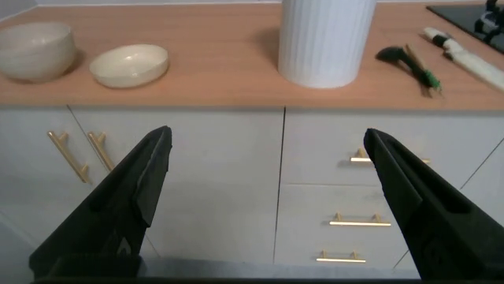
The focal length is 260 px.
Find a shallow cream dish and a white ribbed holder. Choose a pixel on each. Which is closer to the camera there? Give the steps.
Shallow cream dish: pixel (129, 65), depth ≈ 49.2 cm
White ribbed holder: pixel (326, 39), depth ≈ 38.9 cm
Comparison: 38.9 < 49.2
Closer: white ribbed holder
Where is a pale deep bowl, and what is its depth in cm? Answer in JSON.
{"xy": [35, 51], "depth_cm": 43.5}
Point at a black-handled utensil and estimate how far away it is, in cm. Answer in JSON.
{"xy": [408, 65], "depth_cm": 45.6}
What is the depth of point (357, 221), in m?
0.733
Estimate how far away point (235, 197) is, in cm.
68.1
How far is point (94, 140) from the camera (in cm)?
52.5
